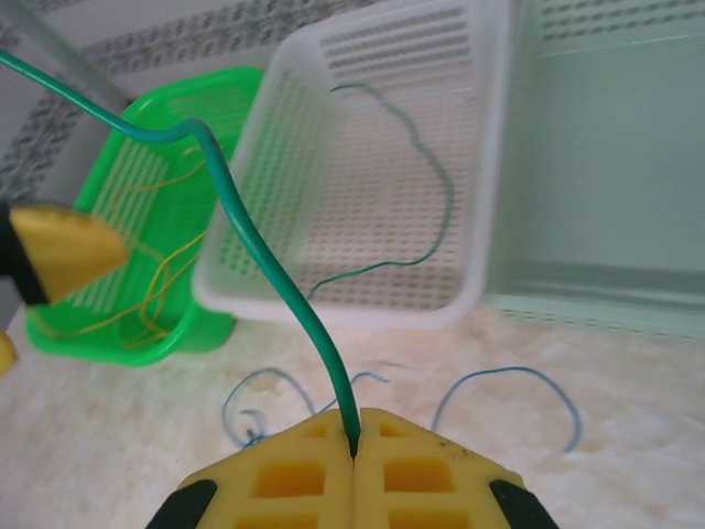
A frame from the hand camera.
<question>Please tell me whether the spot at [572, 35] or the spot at [697, 289] is farther from the camera.</question>
<answer>The spot at [572, 35] is further.</answer>
<question>What's the 3D distance the spot at [697, 289] to the spot at [71, 283] in metres? Round it.</question>
<answer>That's roughly 0.44 m.</answer>
<question>Let me check the distance from the spot at [79, 176] to the spot at [214, 455]. [metres] Round it.</question>
<answer>Just about 0.66 m.</answer>
<question>distance from the spot at [203, 39] to the spot at [46, 503] in metres? Round it.</question>
<answer>Looks like 0.67 m.</answer>
<question>Please tell me the depth of the spot at [46, 503] as seen from the camera. [metres] Round it.</question>
<answer>The spot at [46, 503] sits about 0.50 m away.</answer>
<question>Which is at less depth: the spot at [203, 39] or the spot at [214, 455]?</question>
<answer>The spot at [214, 455], I think.</answer>
<question>I want to know how far the spot at [71, 283] is from the camera. [metres] Round it.</question>
<answer>Estimated at 0.25 m.</answer>
